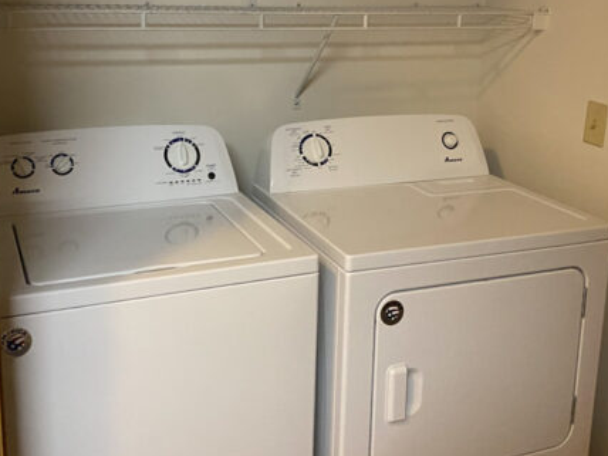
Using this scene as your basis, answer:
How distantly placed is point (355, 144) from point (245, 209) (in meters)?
0.41

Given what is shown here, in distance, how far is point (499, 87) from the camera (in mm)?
2469

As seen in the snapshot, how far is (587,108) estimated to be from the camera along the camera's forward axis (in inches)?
83.8

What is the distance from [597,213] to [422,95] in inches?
26.1

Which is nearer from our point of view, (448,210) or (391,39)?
(448,210)

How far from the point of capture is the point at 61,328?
1451 millimetres

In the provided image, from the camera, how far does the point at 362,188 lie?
2.17 meters

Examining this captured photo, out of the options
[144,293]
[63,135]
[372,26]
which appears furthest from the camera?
[372,26]

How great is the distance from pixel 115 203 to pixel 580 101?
1.25 meters

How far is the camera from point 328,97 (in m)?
2.37

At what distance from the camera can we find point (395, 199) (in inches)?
81.8

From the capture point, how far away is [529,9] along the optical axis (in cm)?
229

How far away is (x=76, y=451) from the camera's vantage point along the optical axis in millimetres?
1525

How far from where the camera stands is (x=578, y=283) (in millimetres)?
1894

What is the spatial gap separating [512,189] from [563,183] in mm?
164

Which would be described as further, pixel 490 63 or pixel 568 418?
pixel 490 63

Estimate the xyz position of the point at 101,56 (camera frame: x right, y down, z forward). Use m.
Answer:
(-0.53, -0.45, 2.08)

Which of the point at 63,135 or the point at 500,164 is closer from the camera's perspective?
the point at 63,135

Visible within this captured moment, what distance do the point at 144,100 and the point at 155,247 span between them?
63cm

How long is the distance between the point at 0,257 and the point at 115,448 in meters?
0.44

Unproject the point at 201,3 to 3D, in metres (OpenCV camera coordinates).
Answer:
(-0.27, -0.60, 2.13)

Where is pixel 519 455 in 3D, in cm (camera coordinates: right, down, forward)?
(53, 56, 197)

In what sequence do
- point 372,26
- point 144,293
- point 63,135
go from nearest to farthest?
1. point 144,293
2. point 63,135
3. point 372,26
